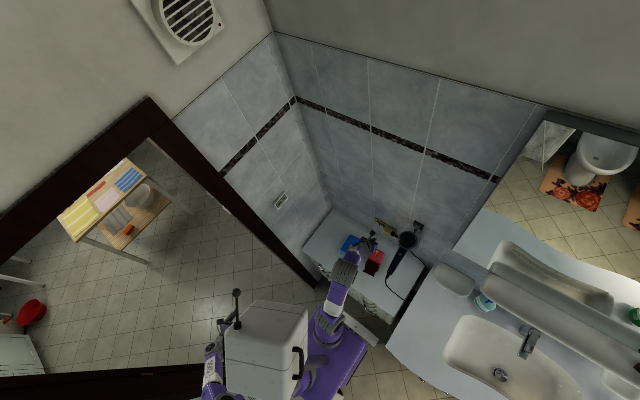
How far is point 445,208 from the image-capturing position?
42.31 inches

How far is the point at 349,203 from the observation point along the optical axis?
1.708m

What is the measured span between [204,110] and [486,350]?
70.04 inches

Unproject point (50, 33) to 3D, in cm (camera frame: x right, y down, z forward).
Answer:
(-51.7, -31.9, 51.9)

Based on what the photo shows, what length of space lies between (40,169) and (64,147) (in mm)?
67

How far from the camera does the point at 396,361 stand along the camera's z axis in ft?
7.065

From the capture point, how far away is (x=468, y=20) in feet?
1.729

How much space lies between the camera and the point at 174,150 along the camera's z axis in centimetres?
80.8

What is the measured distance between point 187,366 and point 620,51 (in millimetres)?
2308

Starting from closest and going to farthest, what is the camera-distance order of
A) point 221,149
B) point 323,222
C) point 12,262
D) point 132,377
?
point 221,149, point 132,377, point 323,222, point 12,262

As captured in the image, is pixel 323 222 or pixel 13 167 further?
pixel 323 222

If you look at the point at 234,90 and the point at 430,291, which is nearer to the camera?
the point at 234,90

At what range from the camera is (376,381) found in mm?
2117

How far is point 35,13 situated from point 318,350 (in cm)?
149.0

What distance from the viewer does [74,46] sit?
1.813 ft

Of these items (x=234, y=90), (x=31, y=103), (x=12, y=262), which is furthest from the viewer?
(x=12, y=262)

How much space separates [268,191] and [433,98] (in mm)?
827

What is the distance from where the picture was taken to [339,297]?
43.99 inches

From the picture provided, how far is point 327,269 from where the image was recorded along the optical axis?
190.2cm

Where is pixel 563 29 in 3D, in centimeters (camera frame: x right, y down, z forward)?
(40.6, -28.4, 45.1)

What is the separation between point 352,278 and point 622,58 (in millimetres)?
882

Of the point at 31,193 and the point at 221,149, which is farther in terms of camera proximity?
the point at 221,149

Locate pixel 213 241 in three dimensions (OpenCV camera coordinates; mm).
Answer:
(-1187, 463, 3016)
